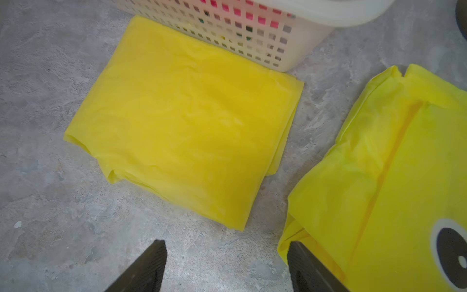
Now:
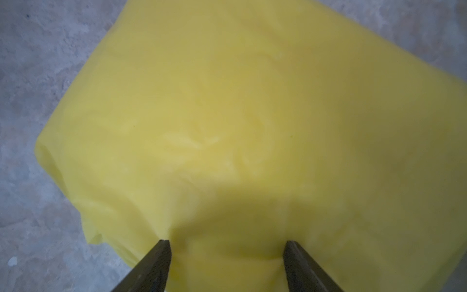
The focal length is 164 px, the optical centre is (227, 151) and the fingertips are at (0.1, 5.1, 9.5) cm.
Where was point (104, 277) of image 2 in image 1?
[84, 229]
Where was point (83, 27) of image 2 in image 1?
[85, 79]
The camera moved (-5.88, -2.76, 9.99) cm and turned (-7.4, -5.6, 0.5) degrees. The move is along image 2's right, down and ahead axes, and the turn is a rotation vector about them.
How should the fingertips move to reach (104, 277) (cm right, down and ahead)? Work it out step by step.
Same point in image 1: (84, 229)
Lens distortion: small
Without the rotation = (84, 229) rotated by (7.4, 5.6, -0.5) degrees = (116, 201)
Disparity in y = 201 - 277 = -76 px
Pixels from centre = 201 - 151 = 50 px
Depth = (focal length × move down - pixels from centre × move ahead) / disparity = (164 × (-2.76) - 50 × 9.99) / (-76) = (-452.64 - 499.5) / (-76) = -952.14 / (-76) = 12.5 cm
Right of the camera ≈ -9.5 cm
Down from the camera ≈ 9.0 cm
Offset = (right, down, depth) - fingertips = (-9.5, 9.0, 12.5) - (0.1, 5.1, 9.5) = (-9.6, 3.9, 3.0) cm
Is that point where the fingertips would close? no
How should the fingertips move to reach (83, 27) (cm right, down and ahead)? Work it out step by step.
Same point in image 1: (85, 79)
Lens distortion: small
Without the rotation = (85, 79) rotated by (7.4, 5.6, -0.5) degrees = (102, 60)
Disparity in y = 60 - 27 = 33 px
Pixels from centre = 60 - 151 = -91 px
Depth = (focal length × move down - pixels from centre × move ahead) / disparity = (164 × (-2.76) - (-91) × 9.99) / 33 = (-452.64 - (-909.09)) / 33 = 456.45 / 33 = 13.8 cm
Right of the camera ≈ -12.2 cm
Down from the camera ≈ -9.8 cm
Offset = (right, down, depth) - fingertips = (-12.2, -9.8, 13.8) - (0.1, 5.1, 9.5) = (-12.3, -14.9, 4.3) cm
Is that point where the fingertips would close? no
